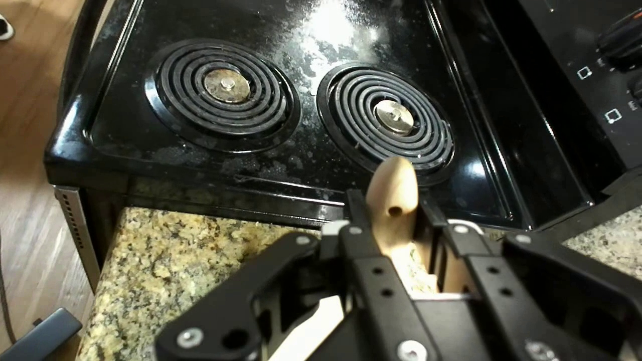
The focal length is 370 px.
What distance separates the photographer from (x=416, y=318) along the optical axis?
0.254ft

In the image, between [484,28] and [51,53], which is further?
[51,53]

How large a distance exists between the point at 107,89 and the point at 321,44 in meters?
0.320

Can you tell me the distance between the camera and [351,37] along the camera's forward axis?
24.62 inches

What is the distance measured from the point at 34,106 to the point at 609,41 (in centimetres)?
162.1

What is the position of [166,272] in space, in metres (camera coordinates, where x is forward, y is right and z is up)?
(0.365, -0.155, -0.090)

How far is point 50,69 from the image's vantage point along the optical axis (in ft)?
4.628

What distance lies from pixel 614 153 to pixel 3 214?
1.451 m

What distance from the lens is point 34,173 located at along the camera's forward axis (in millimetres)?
1186

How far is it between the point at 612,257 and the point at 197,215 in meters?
0.536

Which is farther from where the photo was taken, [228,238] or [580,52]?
[580,52]

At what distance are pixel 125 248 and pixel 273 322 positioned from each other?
318mm

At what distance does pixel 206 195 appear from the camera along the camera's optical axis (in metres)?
0.378

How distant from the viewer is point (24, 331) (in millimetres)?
967

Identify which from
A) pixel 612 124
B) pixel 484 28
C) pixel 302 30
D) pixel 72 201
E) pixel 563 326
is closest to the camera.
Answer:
pixel 563 326

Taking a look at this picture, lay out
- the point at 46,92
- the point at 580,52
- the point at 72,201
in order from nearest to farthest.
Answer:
the point at 72,201
the point at 580,52
the point at 46,92

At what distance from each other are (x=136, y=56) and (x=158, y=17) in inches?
3.29

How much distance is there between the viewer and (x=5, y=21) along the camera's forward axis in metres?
1.402

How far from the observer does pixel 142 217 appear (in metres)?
0.384

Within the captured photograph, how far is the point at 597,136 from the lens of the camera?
0.428 m

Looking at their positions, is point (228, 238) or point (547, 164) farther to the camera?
point (547, 164)

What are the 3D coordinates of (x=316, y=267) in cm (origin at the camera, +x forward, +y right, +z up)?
(11.8, -0.2, -2.8)

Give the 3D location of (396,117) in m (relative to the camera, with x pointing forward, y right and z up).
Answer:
(0.527, 0.105, 0.091)
